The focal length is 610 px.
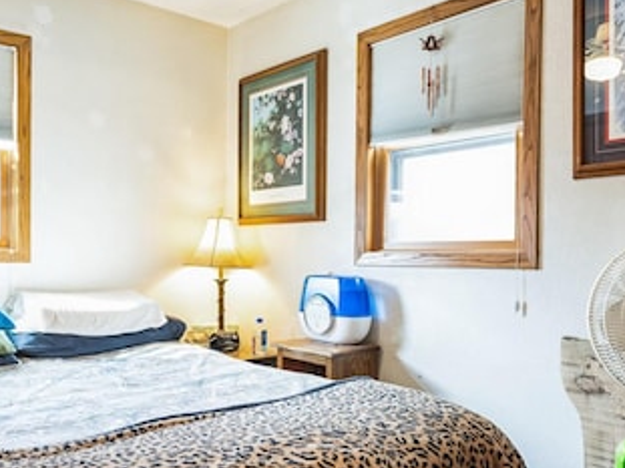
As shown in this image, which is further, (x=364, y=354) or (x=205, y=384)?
(x=364, y=354)

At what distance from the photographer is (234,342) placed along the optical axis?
11.2ft

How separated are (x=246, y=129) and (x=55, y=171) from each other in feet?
3.91

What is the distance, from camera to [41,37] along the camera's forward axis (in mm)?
3074

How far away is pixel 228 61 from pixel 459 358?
92.3 inches

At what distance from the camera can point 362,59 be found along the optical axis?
10.4ft

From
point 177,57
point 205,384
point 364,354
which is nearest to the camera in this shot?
point 205,384

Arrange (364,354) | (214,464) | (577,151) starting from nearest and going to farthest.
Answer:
1. (214,464)
2. (577,151)
3. (364,354)

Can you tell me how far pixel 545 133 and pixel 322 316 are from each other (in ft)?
4.08

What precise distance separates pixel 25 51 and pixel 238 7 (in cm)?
124

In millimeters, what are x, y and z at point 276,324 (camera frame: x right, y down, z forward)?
(-216, 527, 3495)

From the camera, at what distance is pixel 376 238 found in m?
3.12

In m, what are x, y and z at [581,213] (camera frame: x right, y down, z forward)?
(0.98, -0.06, 2.37)

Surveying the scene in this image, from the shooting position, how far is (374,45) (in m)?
3.14

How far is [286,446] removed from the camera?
4.42 feet

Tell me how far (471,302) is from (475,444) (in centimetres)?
114

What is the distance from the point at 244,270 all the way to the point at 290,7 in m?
1.52

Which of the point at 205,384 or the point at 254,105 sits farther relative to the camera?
the point at 254,105

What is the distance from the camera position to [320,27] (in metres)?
3.40

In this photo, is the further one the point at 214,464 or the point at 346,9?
the point at 346,9

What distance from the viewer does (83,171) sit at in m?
3.18

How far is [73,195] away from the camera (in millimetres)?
3137

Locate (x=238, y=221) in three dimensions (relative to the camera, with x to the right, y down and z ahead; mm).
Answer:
(-471, -66, 3800)
